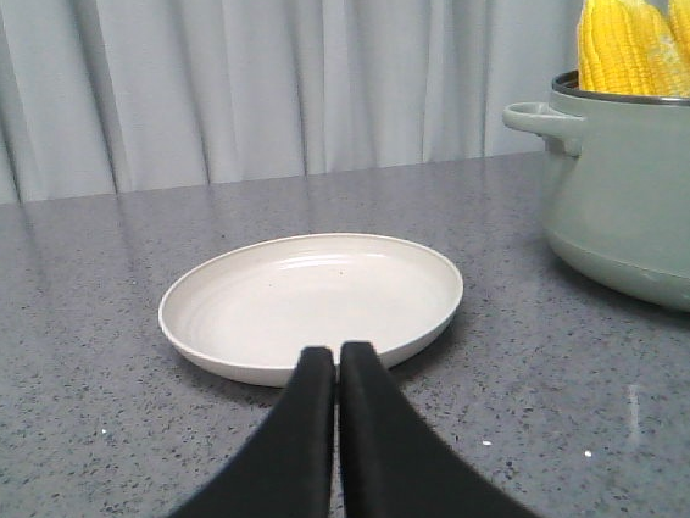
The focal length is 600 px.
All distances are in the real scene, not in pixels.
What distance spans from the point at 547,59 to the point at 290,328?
0.564 m

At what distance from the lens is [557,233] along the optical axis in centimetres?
41.9

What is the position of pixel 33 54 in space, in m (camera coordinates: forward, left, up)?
(0.713, 0.370, 0.243)

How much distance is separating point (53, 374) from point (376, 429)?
1.135ft

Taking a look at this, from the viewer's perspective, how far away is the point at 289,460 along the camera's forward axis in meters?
0.079

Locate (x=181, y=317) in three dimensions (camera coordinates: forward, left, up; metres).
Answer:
(0.393, 0.105, -0.038)

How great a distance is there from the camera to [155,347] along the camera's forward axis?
0.397 meters

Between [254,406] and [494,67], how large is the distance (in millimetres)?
605

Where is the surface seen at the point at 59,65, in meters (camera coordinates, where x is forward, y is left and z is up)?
(0.721, 0.343, 0.233)

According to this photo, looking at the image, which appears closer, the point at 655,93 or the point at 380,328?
the point at 380,328

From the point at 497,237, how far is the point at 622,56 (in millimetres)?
177

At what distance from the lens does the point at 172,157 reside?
0.782 meters

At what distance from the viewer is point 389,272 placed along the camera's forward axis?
1.465ft

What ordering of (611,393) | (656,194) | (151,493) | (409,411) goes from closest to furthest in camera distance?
(409,411), (151,493), (611,393), (656,194)

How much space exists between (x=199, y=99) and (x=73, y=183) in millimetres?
195

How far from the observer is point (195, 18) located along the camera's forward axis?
738 mm

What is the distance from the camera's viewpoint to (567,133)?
1.237ft

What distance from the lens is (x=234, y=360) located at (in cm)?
36.2

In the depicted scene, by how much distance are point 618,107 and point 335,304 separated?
0.213 m

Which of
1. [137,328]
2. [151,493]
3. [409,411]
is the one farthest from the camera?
[137,328]

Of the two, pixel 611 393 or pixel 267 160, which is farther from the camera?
pixel 267 160

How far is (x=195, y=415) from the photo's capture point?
12.87 inches

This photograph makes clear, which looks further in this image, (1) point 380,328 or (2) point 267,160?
(2) point 267,160
